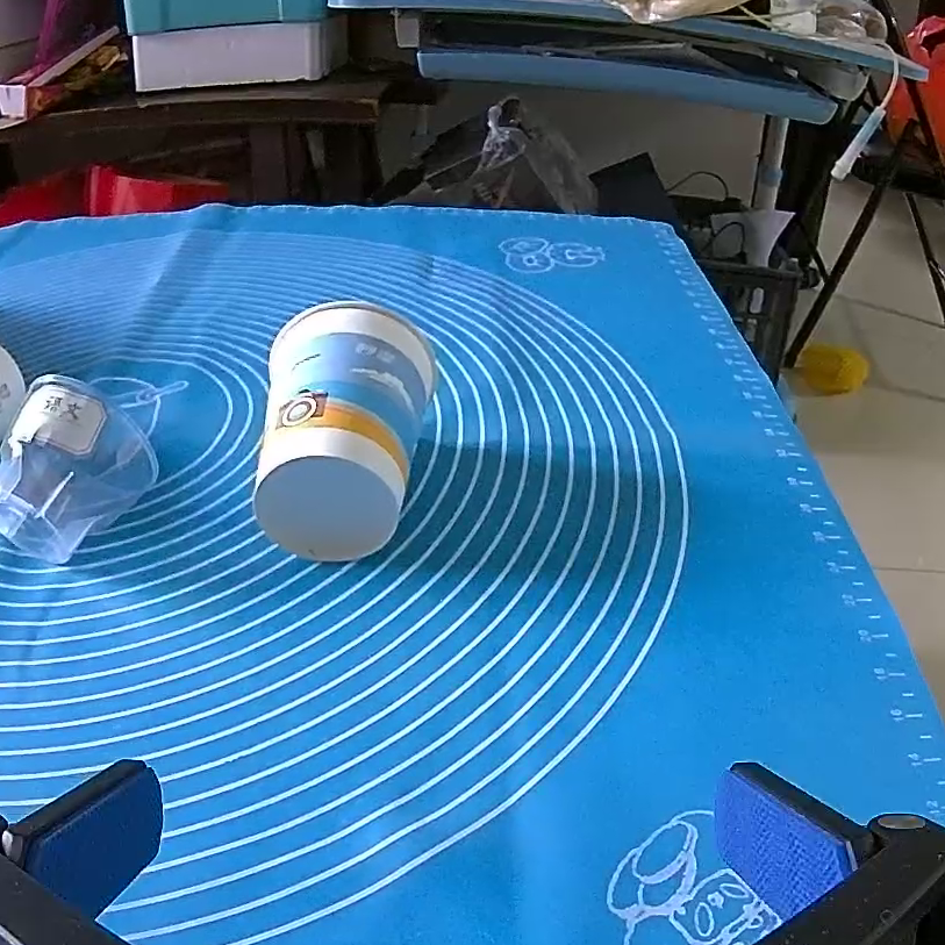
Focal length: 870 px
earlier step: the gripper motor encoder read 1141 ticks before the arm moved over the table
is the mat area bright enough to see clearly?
yes, it's well lit

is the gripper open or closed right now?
the gripper is open.

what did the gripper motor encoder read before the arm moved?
1141 ticks

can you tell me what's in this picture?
a gripper reaches over a blue mat with white rings, where a printed paper cup and a clear plastic cup are sitting, with household clutter behind.

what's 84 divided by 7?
12

Give an estimate of the distance between the cartoon-print cup at (x=343, y=428) and the blue mat at (x=513, y=684).
approximately 0.096 metres

